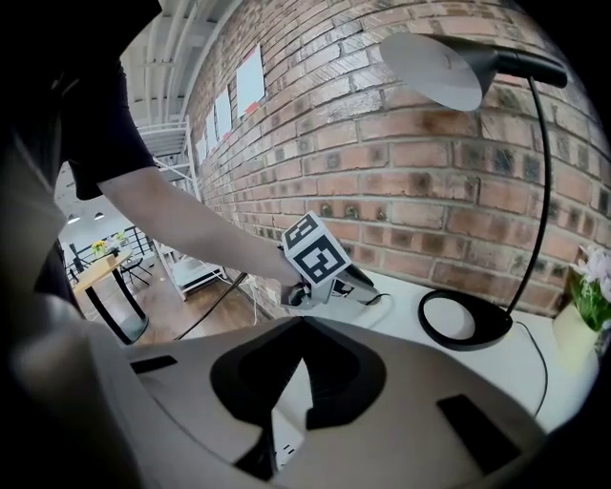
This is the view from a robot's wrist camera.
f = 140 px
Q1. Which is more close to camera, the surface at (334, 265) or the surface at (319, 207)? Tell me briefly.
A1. Closer: the surface at (334, 265)

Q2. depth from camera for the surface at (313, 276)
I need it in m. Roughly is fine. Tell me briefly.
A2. Maybe 0.18 m.

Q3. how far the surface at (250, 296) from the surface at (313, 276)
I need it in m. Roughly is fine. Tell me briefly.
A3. Estimated: 1.24 m.

